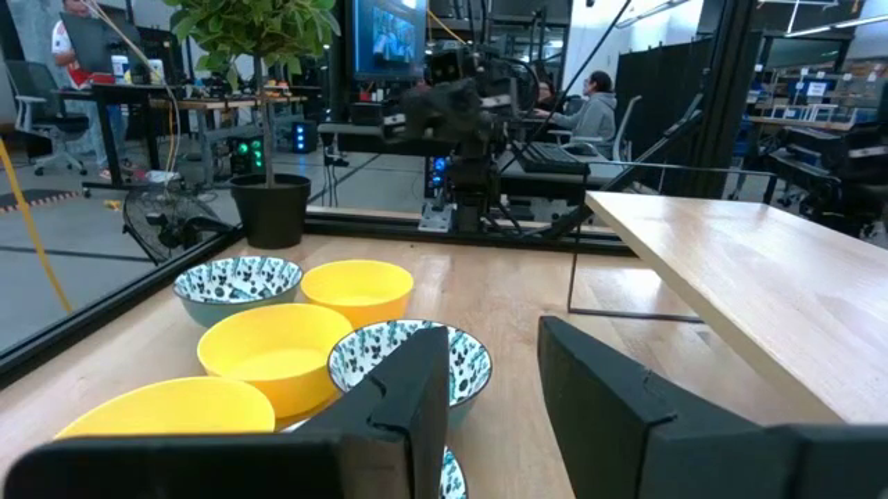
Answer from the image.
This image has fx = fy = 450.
1. Quick one: in the hand's frame, is the patterned bowl at (469, 366) up or down from the tool line, and how far?
To bring the jaws onto the patterned bowl at (469, 366) vertically in the wrist view, the gripper should travel 5.8in down.
2. Along the approach vector, what's the offset from the TCP to the patterned bowl at (469, 366)?
Depth-wise, along the approach, the patterned bowl at (469, 366) lies in front of the fingers by 8.0in.
